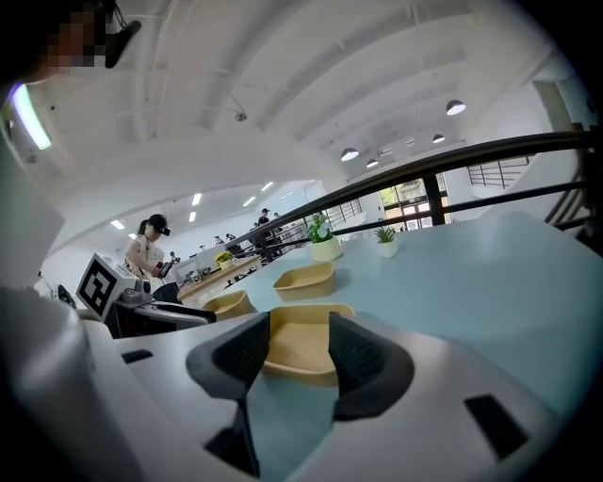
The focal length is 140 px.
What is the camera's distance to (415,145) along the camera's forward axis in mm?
3505

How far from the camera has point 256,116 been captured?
8.355ft

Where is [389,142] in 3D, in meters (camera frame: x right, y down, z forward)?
(3.048, -3.452, 3.787)

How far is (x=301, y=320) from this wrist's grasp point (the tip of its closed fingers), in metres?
0.163

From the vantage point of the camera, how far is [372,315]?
0.676 feet

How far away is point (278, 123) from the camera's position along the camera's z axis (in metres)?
2.998

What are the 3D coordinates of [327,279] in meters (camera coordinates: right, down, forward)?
(0.060, 0.080, 0.307)

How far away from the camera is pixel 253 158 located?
2.920 metres

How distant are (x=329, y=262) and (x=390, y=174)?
49.7cm

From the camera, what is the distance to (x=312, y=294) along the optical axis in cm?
31.7

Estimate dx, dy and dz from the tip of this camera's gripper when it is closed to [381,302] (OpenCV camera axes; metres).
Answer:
(0.152, 0.054, 0.119)

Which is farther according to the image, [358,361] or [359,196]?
[359,196]

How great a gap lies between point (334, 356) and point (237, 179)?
3230 millimetres

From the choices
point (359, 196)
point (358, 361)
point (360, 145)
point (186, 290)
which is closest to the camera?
point (358, 361)

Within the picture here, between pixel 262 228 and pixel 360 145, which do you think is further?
pixel 360 145

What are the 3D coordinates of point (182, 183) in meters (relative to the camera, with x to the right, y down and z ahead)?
(-2.046, -1.043, 1.929)

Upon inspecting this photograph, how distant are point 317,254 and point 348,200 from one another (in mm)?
376

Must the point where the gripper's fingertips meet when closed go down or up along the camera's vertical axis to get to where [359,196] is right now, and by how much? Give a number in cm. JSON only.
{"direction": "up", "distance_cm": 29.1}

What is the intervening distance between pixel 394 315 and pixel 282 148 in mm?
4365

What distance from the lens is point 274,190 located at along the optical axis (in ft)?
18.372

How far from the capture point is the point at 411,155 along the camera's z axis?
3.895m

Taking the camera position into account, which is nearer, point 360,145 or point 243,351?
point 243,351

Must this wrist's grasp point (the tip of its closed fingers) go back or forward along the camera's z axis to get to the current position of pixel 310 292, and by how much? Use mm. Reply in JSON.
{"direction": "forward", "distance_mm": 211}

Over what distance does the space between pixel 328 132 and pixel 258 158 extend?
2.386m

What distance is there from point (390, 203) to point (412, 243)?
622.9cm

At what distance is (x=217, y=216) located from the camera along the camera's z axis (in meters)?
4.746

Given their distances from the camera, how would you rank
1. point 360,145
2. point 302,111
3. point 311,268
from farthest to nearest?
point 360,145, point 302,111, point 311,268
